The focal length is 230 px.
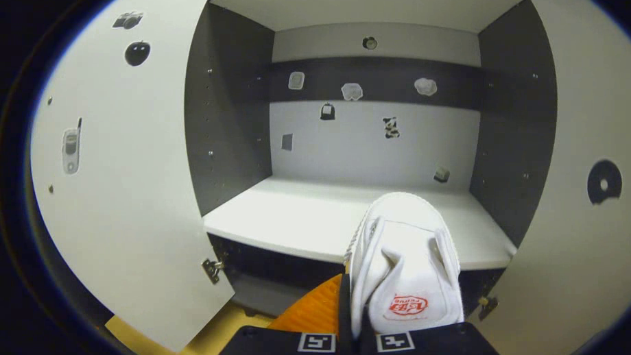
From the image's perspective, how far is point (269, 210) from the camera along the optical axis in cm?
37.6

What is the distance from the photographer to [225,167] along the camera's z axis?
0.396 metres

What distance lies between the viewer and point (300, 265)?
48.4 cm

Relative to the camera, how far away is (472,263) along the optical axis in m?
0.196

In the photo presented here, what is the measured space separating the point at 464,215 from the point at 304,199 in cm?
29.8

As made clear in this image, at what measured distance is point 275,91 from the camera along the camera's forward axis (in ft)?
1.633

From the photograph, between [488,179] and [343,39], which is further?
[343,39]

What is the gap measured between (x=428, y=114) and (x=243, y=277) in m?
0.577

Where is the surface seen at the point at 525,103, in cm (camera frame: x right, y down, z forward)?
(28.1, -12.0, 17.8)

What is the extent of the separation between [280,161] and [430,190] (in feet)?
1.225

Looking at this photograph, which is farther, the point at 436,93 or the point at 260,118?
the point at 260,118

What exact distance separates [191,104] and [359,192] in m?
0.365

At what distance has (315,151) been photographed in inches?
20.42

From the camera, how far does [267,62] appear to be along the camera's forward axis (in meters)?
0.458

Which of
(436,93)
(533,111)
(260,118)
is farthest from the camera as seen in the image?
(260,118)

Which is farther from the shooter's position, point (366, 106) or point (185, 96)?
point (366, 106)

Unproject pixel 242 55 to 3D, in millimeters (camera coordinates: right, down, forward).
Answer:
(-163, -279, 370)

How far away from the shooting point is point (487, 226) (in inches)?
10.30

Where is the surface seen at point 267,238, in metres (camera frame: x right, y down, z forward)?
(-0.069, 0.096, 0.291)

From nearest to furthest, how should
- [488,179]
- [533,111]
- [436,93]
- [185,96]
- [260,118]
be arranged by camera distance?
[533,111], [185,96], [488,179], [436,93], [260,118]

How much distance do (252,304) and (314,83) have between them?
552mm

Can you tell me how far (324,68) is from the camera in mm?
443

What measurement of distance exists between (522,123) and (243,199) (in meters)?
0.505
